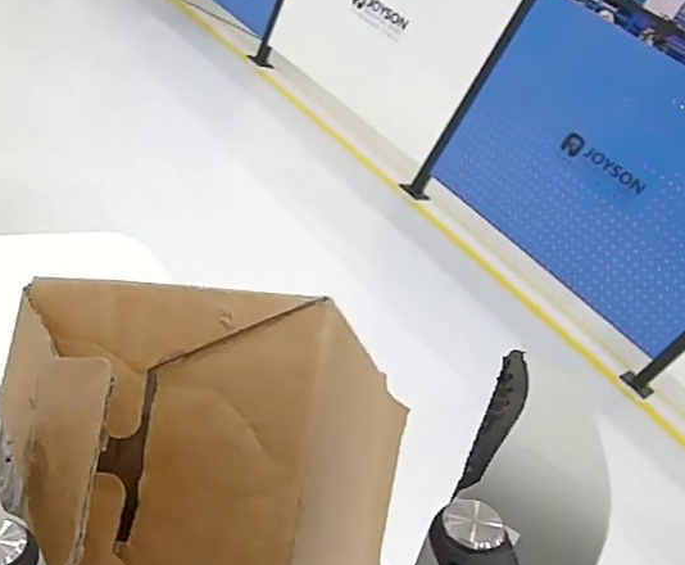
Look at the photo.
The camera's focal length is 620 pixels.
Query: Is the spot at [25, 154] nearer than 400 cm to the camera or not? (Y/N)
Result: Y
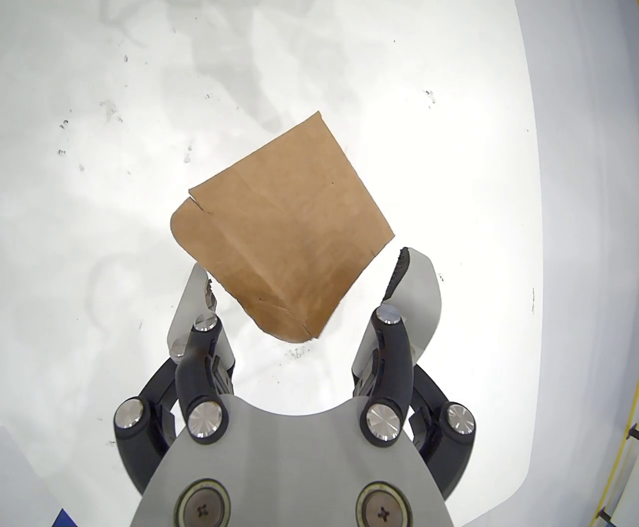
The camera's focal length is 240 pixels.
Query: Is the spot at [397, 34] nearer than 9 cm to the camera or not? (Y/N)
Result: N
